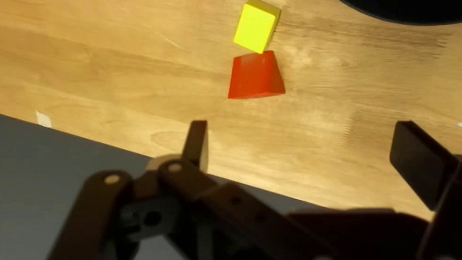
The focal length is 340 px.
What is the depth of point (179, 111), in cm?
39.0
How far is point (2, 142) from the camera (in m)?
0.84
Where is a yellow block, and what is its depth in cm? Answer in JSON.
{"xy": [255, 27], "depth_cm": 28.5}
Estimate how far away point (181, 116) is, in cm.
39.3
